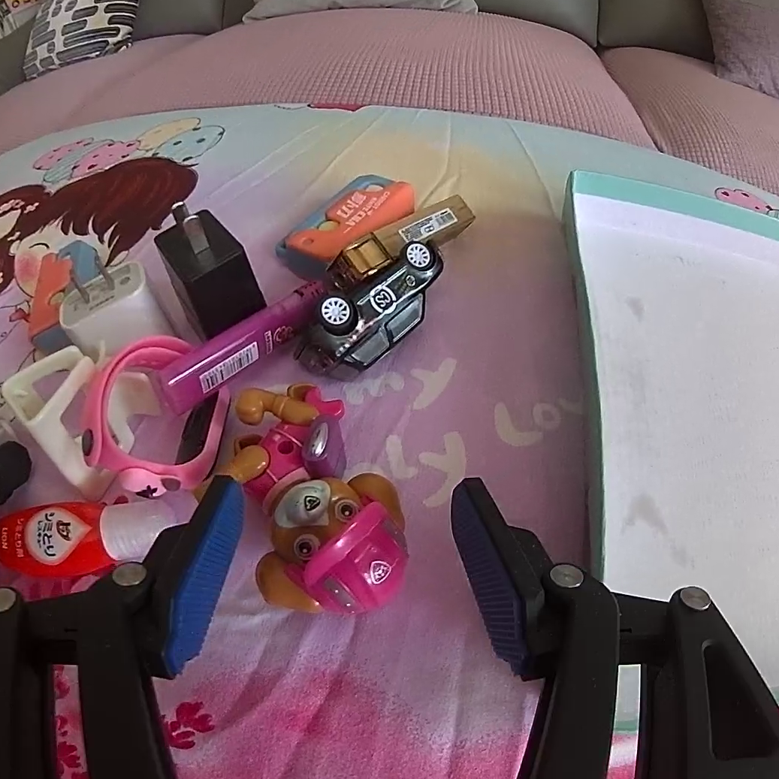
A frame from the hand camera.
(1) Sweeping the toy car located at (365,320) farther from the red glue bottle located at (64,537): fingers go on which side of the toy car, left or right, in the camera view?
Solution: Left
(2) If the toy car were mistakenly moved to exactly where the red glue bottle located at (64,537) is, would it shift to the left or right?
Solution: Left
(3) Pulling a blind down over this picture from the top, which disappears first: the red glue bottle located at (64,537) or the toy car?
Solution: The toy car
